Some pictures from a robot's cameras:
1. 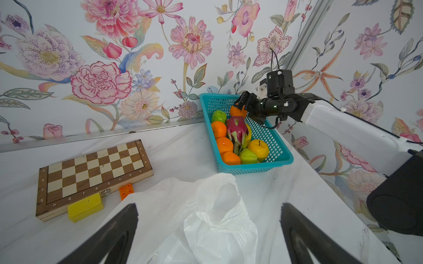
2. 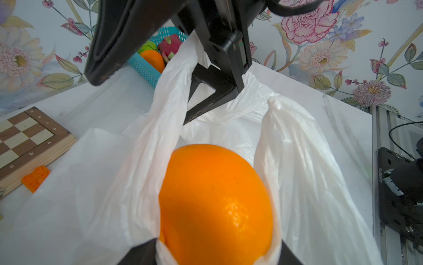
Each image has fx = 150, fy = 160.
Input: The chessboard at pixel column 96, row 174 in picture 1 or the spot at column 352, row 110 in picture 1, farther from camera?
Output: spot at column 352, row 110 in picture 1
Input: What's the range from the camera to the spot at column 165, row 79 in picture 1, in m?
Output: 0.533
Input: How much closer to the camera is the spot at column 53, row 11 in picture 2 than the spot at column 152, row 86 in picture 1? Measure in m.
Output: 0.178
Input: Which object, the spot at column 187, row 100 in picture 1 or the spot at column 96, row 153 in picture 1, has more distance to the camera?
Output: spot at column 187, row 100 in picture 1
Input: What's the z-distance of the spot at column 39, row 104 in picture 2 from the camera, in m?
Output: 0.355
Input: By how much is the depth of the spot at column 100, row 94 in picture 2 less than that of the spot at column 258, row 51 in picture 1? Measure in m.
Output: 0.220
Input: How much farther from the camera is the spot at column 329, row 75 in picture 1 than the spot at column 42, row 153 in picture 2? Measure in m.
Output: 0.332
